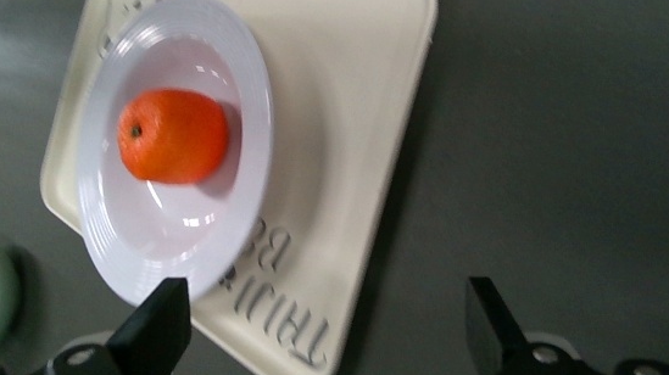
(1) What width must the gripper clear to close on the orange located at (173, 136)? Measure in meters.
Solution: The orange located at (173, 136) has a width of 0.074 meters.
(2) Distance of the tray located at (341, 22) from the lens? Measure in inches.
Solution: The tray located at (341, 22) lies at roughly 11.8 inches from the camera.
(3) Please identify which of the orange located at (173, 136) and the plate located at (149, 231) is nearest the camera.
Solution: Looking at the orange located at (173, 136) and the plate located at (149, 231), what sits nearer the lens is the orange.
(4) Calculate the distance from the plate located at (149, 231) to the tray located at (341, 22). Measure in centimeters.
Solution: Going straight from the plate located at (149, 231) to the tray located at (341, 22) covers 23.4 centimeters.
